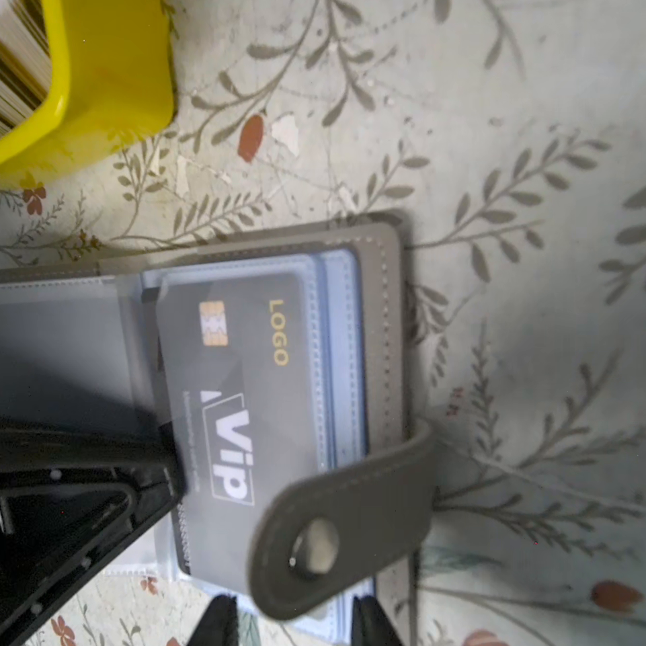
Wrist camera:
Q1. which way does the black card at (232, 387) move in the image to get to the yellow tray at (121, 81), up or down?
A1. up

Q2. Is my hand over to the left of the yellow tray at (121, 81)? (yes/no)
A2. no

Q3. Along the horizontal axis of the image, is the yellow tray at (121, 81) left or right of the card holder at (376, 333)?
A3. left

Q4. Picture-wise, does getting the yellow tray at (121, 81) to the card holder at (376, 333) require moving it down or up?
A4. down

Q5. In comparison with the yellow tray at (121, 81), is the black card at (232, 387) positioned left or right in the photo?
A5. right

